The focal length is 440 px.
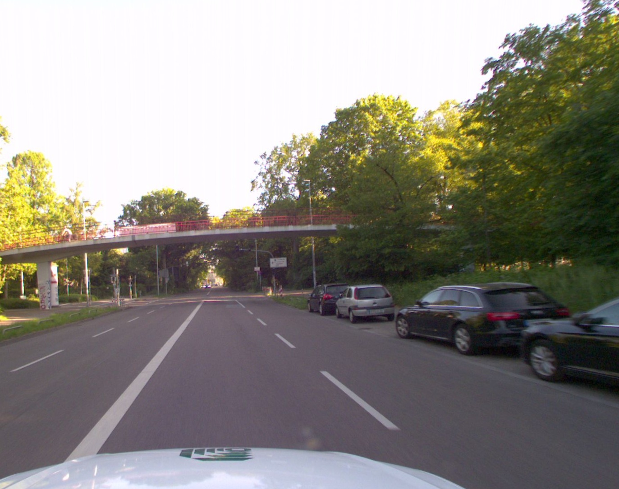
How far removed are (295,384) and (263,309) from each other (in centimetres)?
1918

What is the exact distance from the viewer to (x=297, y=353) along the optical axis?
9628mm

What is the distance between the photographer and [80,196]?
6341cm

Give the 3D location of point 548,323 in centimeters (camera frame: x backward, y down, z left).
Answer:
(-775, 125, -355)

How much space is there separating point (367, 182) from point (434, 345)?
668 inches

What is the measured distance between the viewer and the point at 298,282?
68.7 metres

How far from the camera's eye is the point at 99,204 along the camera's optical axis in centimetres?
6569

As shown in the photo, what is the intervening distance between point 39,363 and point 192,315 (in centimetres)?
1181

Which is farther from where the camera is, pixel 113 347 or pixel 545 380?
pixel 113 347

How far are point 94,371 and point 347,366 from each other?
466 cm

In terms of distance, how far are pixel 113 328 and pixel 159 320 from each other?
259 cm

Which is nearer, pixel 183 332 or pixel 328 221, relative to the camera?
pixel 183 332

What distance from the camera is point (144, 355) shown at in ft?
29.1

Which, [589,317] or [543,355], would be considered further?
[543,355]

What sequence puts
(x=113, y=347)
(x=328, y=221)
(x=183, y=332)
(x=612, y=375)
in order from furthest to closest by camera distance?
1. (x=328, y=221)
2. (x=183, y=332)
3. (x=113, y=347)
4. (x=612, y=375)

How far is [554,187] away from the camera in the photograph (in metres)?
17.0

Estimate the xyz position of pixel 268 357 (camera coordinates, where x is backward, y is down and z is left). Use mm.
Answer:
(-8748, 2261, 898)

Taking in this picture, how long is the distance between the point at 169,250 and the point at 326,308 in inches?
2400

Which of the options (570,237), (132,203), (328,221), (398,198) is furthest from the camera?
(132,203)

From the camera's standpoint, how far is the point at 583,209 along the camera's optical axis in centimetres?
1533

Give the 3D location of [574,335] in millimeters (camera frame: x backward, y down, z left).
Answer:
(-7120, 1303, -3585)

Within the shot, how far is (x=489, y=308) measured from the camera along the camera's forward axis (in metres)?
9.64

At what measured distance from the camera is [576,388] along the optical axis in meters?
7.07
